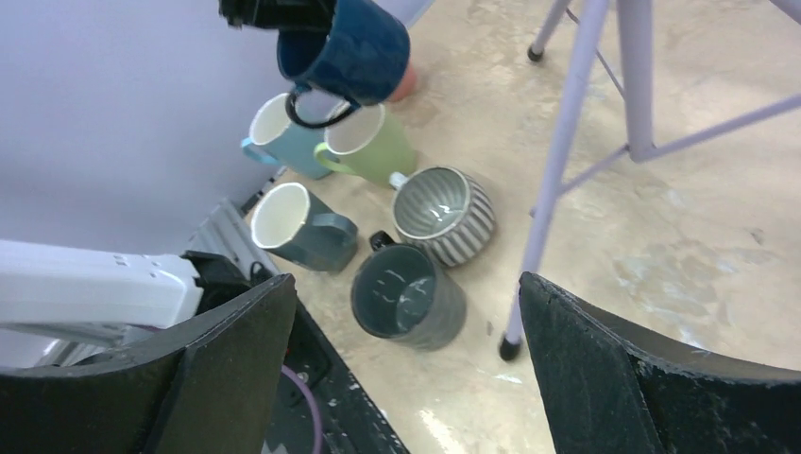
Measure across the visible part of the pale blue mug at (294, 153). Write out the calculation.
Actual size ≈ 12.0 cm
Endpoints: (256, 114), (318, 178)
Apparent size = √((318 − 256)² + (178 − 114)²) = 89 px
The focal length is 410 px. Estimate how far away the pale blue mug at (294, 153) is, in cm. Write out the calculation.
Depth = focal length × actual size / apparent size = 410 × 12.0 / 89 = 55.3 cm
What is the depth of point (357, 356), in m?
0.464
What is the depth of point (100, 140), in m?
0.550
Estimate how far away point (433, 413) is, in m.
0.397
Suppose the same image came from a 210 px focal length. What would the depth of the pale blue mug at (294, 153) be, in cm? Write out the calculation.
Depth = focal length × actual size / apparent size = 210 × 12.0 / 89 = 28.3 cm
